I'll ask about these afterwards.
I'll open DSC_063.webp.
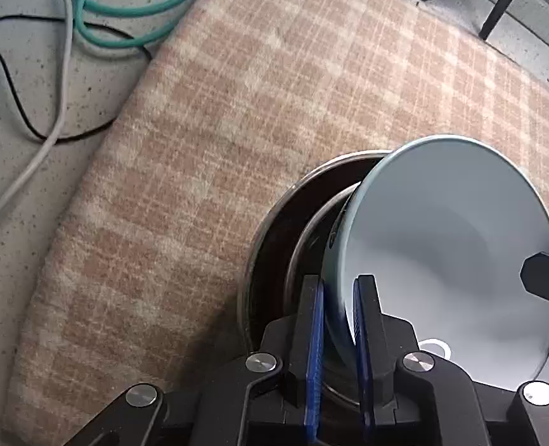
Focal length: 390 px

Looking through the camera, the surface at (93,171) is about 207 mm away.
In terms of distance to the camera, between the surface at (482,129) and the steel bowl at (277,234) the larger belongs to the surface at (482,129).
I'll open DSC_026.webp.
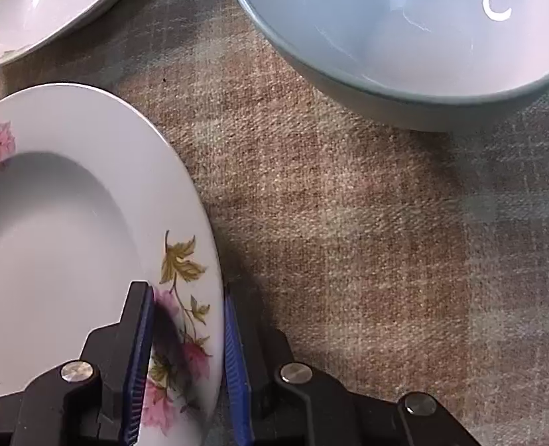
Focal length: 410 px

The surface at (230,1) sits 167 mm from the camera.
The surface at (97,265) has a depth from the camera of 145 mm.
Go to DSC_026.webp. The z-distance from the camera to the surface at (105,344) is 87 mm.
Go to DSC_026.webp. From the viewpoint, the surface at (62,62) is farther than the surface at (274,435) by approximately 114 mm.
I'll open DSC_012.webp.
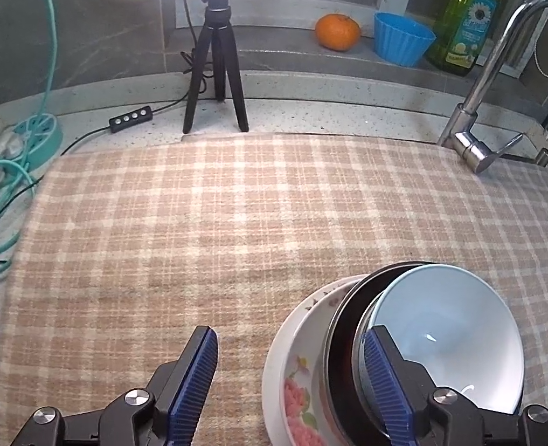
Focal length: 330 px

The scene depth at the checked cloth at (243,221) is 333 mm.
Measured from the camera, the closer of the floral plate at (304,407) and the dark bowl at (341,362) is the dark bowl.
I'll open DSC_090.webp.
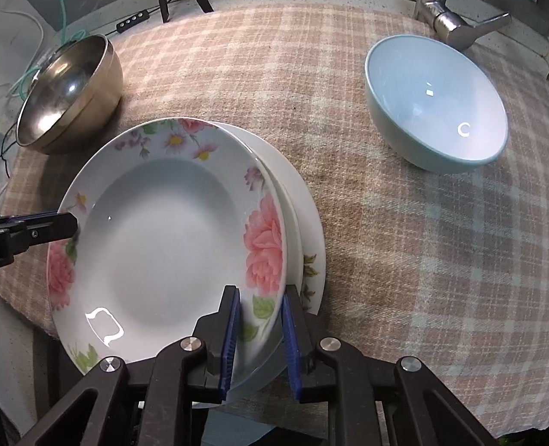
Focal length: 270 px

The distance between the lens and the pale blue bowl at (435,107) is 163 mm.
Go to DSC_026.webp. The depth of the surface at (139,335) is 93 mm.
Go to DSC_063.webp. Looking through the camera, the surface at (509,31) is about 382 mm away.
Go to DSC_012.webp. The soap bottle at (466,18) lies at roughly 420 mm from the camera.
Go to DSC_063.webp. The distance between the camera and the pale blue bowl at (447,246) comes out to 157 mm.
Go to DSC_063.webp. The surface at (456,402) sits 64 mm from the camera.
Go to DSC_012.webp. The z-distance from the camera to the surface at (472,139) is 411 mm.
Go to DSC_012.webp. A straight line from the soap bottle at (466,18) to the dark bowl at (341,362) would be 584 mm long.
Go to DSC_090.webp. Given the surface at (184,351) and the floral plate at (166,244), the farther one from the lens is the floral plate at (166,244).
